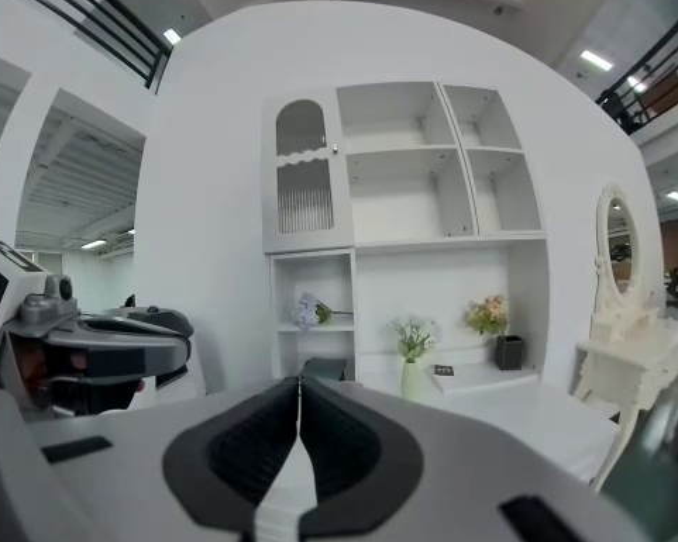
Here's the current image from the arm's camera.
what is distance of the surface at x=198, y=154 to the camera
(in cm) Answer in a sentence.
The picture puts the surface at x=198, y=154 at a depth of 101.2 cm.
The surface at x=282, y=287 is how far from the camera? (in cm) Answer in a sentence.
In camera coordinates, the surface at x=282, y=287 has a depth of 76.5 cm.
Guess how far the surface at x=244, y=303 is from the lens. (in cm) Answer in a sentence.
From the lens, the surface at x=244, y=303 is about 95.0 cm away.
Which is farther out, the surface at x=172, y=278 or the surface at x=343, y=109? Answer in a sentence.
In this photo, of the surface at x=172, y=278 and the surface at x=343, y=109, the more distant one is the surface at x=172, y=278.
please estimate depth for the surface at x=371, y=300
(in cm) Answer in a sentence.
Looking through the camera, the surface at x=371, y=300 is about 91.7 cm away.
